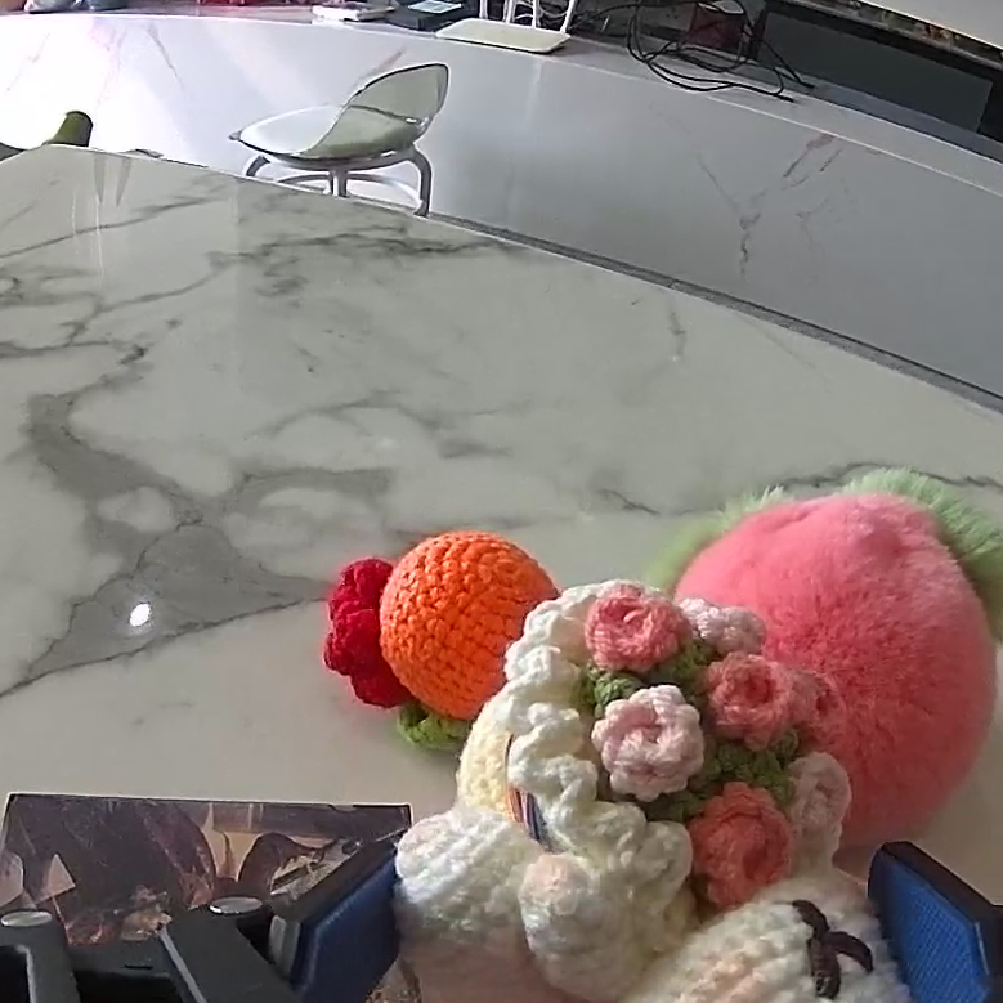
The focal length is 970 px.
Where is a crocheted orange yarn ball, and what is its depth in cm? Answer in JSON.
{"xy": [459, 594], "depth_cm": 20.3}
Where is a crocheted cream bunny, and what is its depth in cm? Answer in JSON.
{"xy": [644, 774], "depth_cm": 12.4}
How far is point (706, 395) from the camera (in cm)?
36.7
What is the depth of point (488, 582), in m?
0.206
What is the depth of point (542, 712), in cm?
12.9
